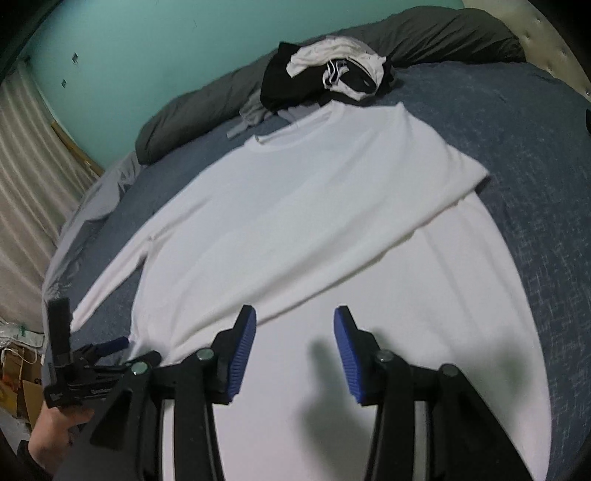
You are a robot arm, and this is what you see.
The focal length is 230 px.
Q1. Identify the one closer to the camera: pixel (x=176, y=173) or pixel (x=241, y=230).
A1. pixel (x=241, y=230)

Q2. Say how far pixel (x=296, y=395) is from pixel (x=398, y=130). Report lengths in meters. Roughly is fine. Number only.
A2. 0.33

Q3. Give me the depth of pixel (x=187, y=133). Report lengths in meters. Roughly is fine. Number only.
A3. 0.79

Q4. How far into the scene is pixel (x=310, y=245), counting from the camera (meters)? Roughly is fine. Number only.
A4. 0.21

